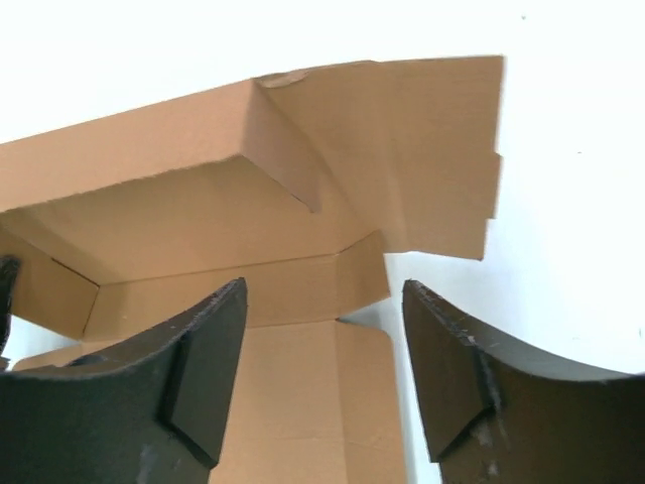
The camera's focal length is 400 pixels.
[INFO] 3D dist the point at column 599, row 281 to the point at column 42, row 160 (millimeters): 382
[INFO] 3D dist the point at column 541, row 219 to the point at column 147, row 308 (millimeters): 358
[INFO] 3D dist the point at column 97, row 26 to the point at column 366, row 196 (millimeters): 473
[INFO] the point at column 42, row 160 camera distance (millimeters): 225
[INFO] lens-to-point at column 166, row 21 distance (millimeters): 476
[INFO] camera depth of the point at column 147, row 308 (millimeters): 375
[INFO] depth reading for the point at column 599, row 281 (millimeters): 293
